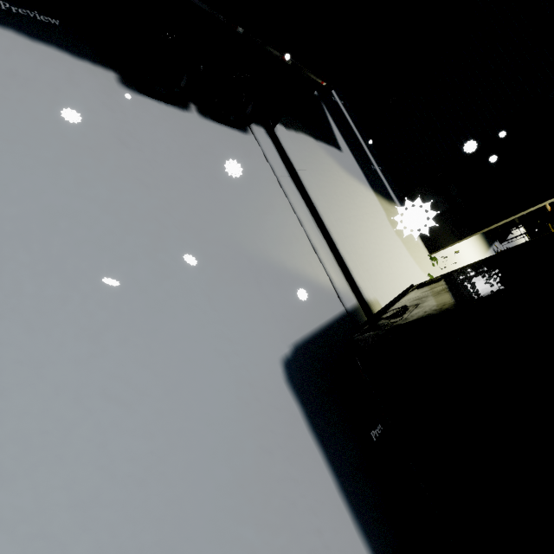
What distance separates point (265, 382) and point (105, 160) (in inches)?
142

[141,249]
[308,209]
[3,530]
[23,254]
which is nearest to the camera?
[3,530]

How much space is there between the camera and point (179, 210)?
13.1 feet

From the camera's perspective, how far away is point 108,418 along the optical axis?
263cm

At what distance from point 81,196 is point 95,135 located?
1020 millimetres

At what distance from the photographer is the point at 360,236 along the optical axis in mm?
6312

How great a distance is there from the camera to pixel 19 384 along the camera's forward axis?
2355 millimetres

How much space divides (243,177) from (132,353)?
11.7 feet

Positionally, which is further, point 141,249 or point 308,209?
point 308,209

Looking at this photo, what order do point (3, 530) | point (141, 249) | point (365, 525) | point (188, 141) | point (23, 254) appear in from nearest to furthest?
point (3, 530)
point (23, 254)
point (141, 249)
point (365, 525)
point (188, 141)

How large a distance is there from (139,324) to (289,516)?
112 inches

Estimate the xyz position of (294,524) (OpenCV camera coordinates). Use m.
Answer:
(0.21, 2.90, 3.25)

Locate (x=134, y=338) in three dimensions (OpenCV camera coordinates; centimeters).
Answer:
(-155, 66, 302)

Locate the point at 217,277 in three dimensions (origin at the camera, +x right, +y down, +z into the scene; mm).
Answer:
(-844, 6, 3941)

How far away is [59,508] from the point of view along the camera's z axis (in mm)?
2217

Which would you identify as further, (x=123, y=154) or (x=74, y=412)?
(x=123, y=154)

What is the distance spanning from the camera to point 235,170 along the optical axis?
96.4 inches

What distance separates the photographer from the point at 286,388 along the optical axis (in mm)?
3924

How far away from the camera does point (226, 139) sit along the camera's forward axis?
5238 mm

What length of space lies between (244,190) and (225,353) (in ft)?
9.63

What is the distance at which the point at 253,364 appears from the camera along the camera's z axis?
12.3 feet

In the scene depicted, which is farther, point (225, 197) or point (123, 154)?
point (225, 197)

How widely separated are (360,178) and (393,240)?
191 cm
